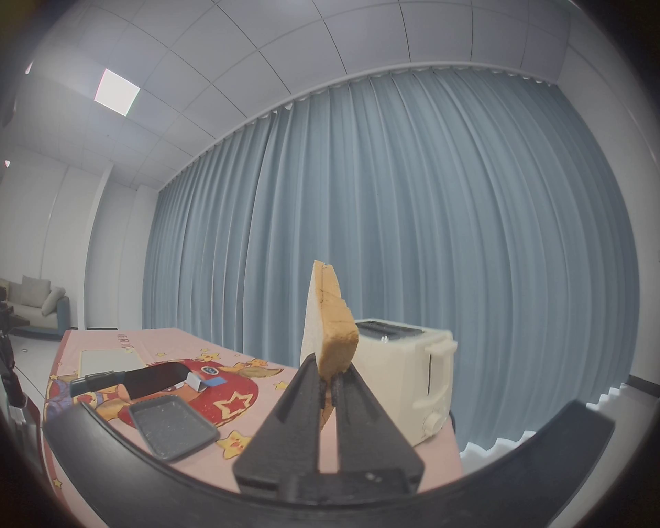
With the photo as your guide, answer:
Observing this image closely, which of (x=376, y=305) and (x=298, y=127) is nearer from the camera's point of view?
(x=376, y=305)

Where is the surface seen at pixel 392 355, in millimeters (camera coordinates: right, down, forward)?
(75, 110, 193)

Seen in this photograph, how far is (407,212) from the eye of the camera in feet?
2.921

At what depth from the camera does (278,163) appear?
1.333m

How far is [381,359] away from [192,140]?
3025 mm

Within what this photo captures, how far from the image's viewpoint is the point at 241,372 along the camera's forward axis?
40.2 centimetres

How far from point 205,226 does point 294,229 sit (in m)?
1.127

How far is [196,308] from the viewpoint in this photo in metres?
1.440

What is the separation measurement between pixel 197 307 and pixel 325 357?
6.219 feet

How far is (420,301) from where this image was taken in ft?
2.731

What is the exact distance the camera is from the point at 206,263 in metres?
1.457

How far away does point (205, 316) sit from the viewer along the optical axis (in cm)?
137.4

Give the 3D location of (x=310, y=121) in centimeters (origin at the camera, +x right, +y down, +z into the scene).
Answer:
(-16.2, -120.4, 126.8)

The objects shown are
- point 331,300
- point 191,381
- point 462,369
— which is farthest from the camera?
point 462,369

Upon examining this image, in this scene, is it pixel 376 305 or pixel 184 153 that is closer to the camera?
pixel 376 305

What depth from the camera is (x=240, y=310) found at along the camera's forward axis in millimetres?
1177

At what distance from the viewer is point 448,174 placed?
815 millimetres

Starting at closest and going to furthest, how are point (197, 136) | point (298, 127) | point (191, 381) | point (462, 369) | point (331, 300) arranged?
point (331, 300)
point (191, 381)
point (462, 369)
point (298, 127)
point (197, 136)

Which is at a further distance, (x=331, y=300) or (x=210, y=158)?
(x=210, y=158)

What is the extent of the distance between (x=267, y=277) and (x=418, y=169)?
1.132m

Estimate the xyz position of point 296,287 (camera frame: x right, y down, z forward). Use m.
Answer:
(-0.199, 0.142, 1.048)

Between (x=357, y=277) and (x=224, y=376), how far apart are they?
0.729m

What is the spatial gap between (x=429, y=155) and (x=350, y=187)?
1.684 ft
